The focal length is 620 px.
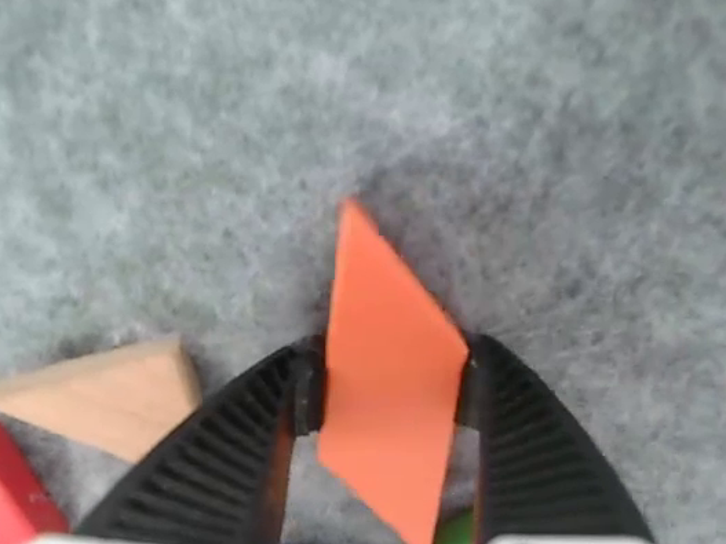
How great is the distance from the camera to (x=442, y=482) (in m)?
0.129

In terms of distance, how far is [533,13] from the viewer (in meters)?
0.094

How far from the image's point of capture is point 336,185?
105mm

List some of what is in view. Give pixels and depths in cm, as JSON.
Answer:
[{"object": "orange parallelogram", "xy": [387, 367], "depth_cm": 11.1}, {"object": "wooden triangle", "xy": [98, 395], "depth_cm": 11.2}]

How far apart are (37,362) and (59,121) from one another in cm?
4.6

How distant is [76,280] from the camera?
0.112 meters

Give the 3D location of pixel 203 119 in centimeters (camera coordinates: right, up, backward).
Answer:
(-2.6, 2.5, -10.1)

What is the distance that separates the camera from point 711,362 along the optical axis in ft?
0.387

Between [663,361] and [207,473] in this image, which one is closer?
[207,473]

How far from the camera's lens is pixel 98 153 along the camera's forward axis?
10.3 cm

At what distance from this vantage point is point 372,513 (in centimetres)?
13.2

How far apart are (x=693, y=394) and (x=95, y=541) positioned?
106 mm

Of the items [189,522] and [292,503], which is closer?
[189,522]

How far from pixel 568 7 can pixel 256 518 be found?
0.087 metres

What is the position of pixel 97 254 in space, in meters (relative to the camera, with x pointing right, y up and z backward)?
(-0.046, 0.003, -0.110)

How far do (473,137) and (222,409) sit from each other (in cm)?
6.0

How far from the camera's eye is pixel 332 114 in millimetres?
101
